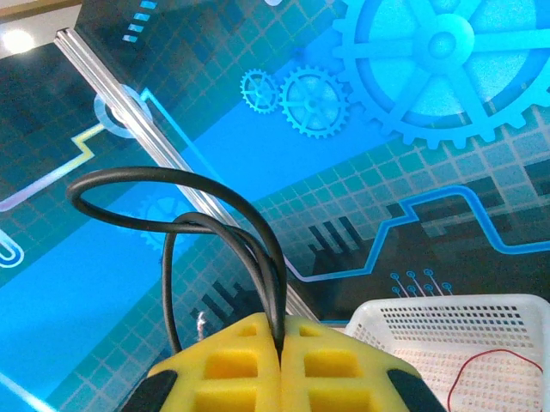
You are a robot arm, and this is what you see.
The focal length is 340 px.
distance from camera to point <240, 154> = 71.2 centimeters
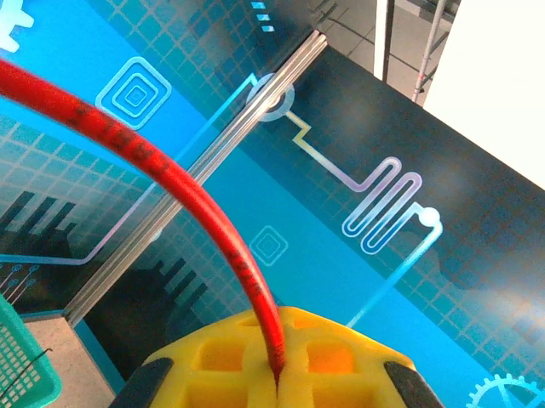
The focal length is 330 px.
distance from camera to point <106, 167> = 63.5 centimeters
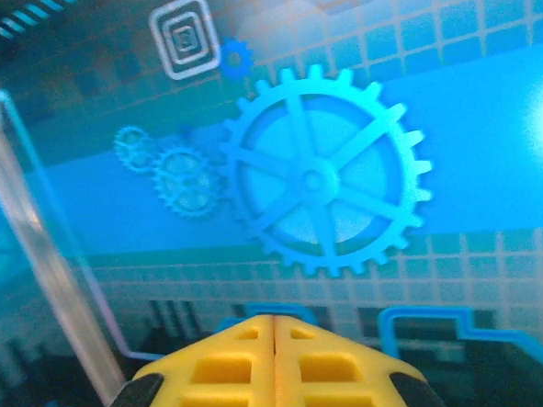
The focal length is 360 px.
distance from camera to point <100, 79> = 54.6 centimeters
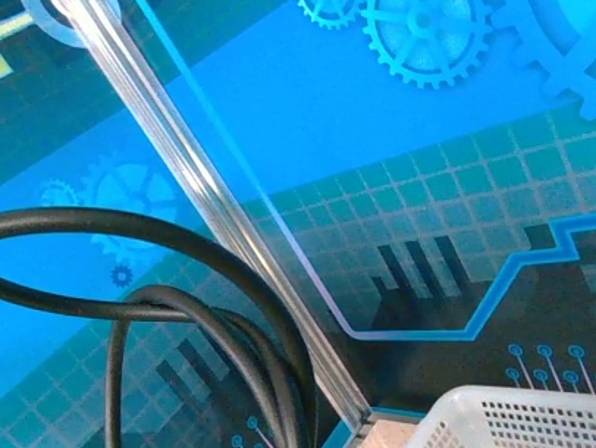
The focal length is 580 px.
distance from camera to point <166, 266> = 78.6 centimeters
